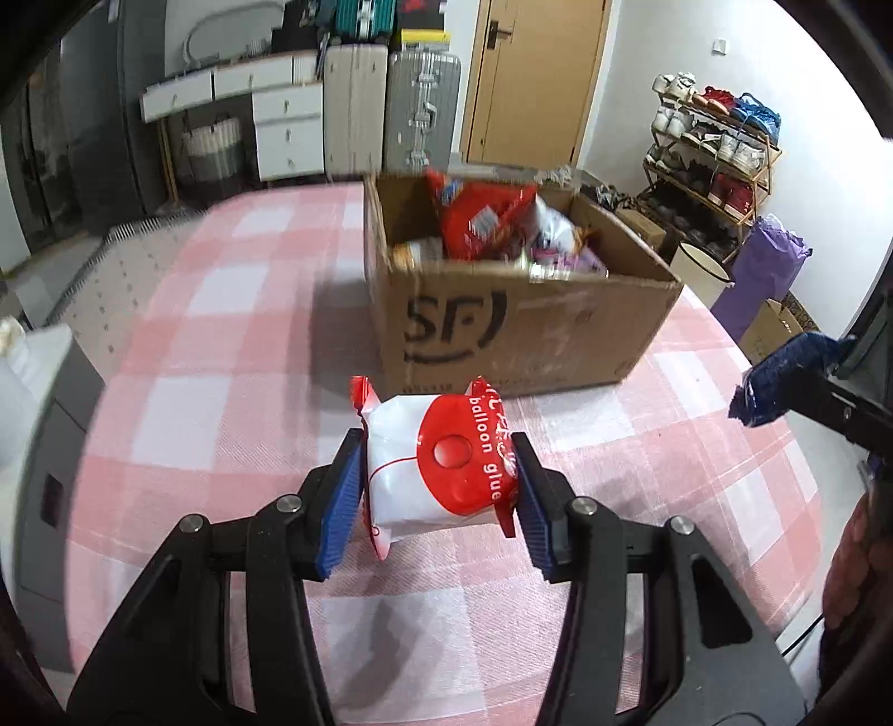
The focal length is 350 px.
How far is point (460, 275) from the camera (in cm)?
18.5
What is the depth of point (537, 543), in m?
0.073
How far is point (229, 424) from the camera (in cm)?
25.5
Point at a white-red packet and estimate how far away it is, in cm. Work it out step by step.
Location: (441, 457)
Edges: (367, 468), (513, 451)
Size in pixels = sqrt((513 - 367)**2 + (468 - 451)**2) = 147 px
True size ~ 4.7 cm
Distance from the camera = focal length * true size / size in pixels = 350 * 4.7 / 147 = 11.2 cm
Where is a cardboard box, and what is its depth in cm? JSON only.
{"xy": [451, 324], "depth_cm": 20.8}
